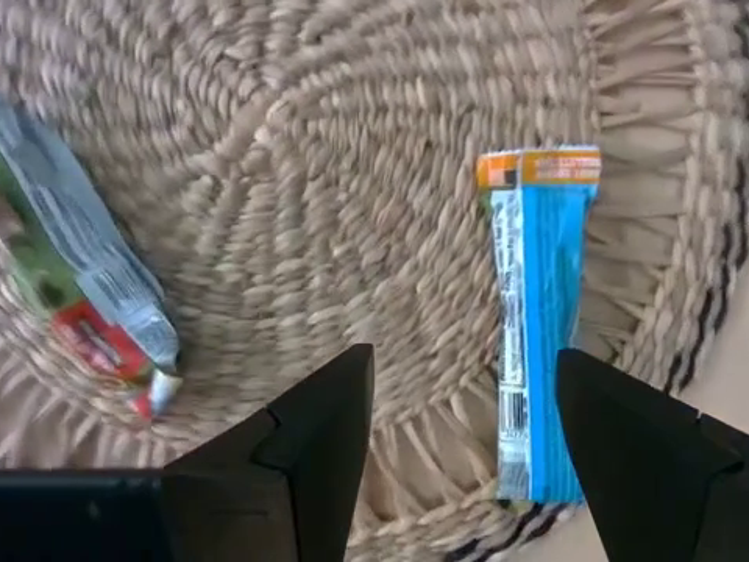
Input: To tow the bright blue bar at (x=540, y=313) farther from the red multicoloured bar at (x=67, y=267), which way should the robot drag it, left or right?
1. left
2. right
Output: 2
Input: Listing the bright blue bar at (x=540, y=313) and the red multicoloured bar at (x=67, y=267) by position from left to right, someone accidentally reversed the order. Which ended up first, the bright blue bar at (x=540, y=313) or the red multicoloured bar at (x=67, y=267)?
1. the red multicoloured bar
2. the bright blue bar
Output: 2
